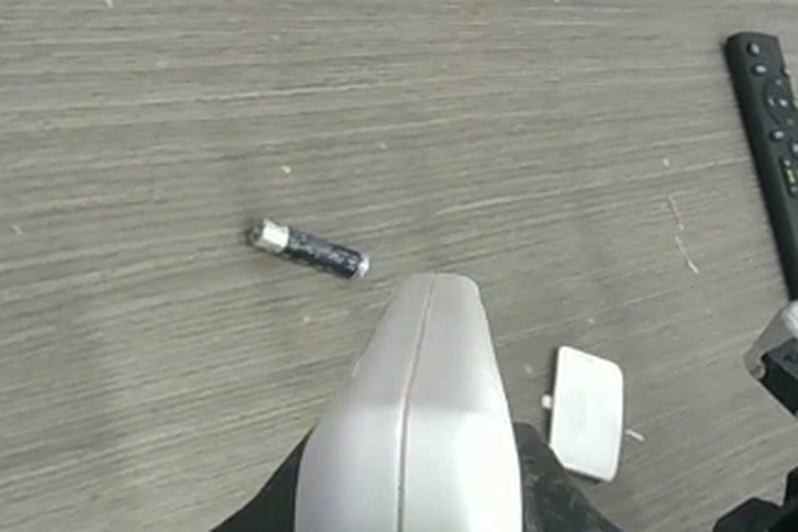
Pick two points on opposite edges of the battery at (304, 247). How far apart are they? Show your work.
Actual size ≈ 4.4 cm
Endpoints: (250, 230), (368, 269)
Size in the image = √((368 - 250)² + (269 - 230)²) = 124 px
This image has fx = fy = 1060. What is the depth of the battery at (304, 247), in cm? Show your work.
Depth = focal length × actual size / size in the image = 1060 × 4.4 / 124 = 37.6 cm
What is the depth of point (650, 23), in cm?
51.9
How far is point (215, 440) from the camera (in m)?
0.325
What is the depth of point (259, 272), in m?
0.350
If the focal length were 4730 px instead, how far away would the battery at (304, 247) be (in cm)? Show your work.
Depth = focal length × actual size / size in the image = 4730 × 4.4 / 124 = 167.8 cm
